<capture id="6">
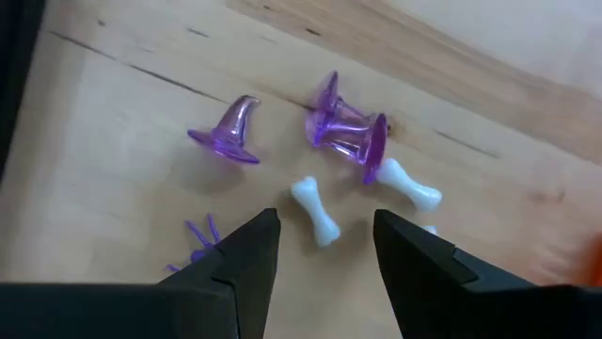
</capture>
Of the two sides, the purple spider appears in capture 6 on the left.
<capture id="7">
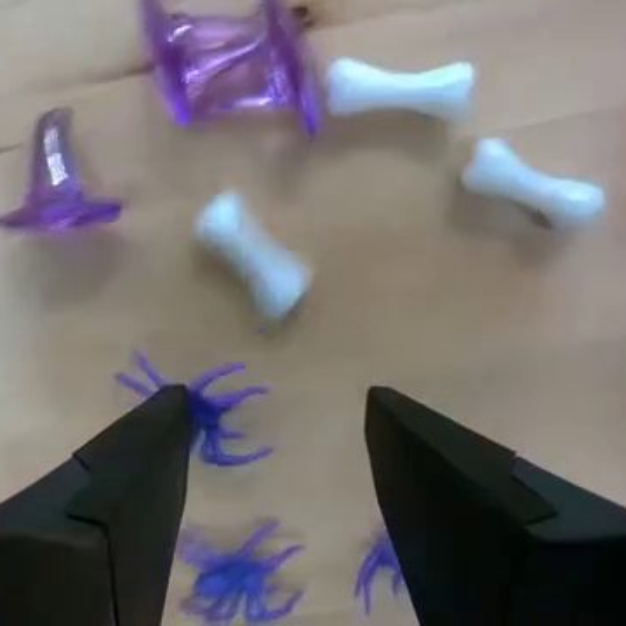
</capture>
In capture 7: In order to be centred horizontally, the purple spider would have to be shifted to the right.
